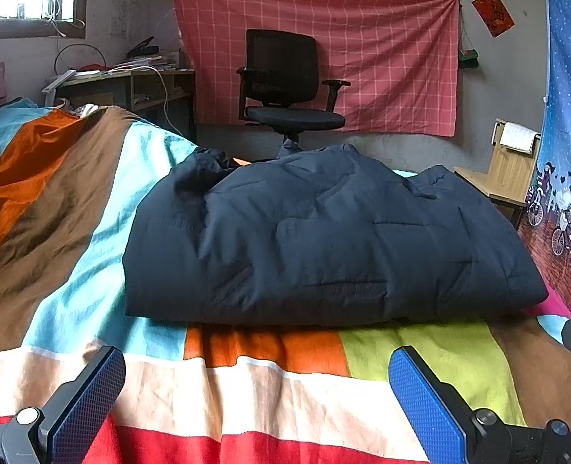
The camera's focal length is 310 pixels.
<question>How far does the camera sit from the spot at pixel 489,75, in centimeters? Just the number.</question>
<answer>173.9</answer>
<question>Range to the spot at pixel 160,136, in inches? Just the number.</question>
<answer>25.3</answer>
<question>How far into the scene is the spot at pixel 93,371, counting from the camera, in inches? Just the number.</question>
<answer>3.1</answer>
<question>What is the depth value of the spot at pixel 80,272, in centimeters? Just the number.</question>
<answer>34.1</answer>
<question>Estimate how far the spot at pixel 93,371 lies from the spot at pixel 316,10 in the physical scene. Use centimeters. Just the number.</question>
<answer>209.0</answer>
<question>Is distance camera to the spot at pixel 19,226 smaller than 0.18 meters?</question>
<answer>No</answer>
